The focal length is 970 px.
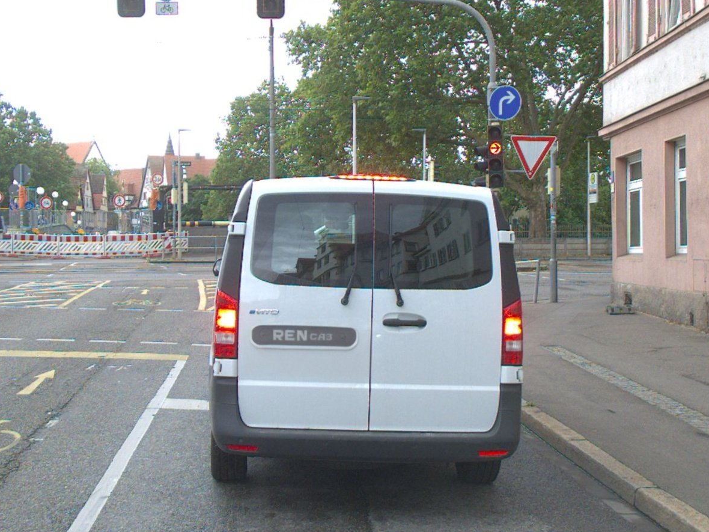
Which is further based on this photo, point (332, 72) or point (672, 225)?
point (332, 72)

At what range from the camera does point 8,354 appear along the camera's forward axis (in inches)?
461

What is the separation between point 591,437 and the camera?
288 inches

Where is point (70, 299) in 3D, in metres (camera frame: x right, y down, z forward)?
(-5.77, 0.66, 19.53)

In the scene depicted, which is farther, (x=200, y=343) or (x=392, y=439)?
(x=200, y=343)

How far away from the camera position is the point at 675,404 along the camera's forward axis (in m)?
9.14

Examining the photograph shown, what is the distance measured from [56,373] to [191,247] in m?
37.5

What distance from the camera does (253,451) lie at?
5.16 m

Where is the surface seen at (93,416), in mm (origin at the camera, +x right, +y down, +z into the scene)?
(-2217, 1217, 8179)

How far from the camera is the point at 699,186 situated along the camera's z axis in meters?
15.0

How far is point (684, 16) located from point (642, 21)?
7.52ft

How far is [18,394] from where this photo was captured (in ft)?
30.2

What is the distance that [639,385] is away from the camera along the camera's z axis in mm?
10213

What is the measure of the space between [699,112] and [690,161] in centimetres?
76

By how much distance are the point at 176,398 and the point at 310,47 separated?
38.1 meters

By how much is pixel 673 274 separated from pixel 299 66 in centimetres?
3115

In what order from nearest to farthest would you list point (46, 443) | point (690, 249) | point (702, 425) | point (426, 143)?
point (46, 443) → point (702, 425) → point (690, 249) → point (426, 143)

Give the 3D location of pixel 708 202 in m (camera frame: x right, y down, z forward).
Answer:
(5.27, -0.90, 14.67)

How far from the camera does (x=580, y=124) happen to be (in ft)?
163

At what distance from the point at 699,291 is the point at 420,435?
35.5 ft

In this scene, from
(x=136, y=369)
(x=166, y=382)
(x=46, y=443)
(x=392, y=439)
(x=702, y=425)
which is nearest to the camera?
(x=392, y=439)

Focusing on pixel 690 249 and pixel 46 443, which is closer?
pixel 46 443

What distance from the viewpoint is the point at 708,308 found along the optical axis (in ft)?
48.1
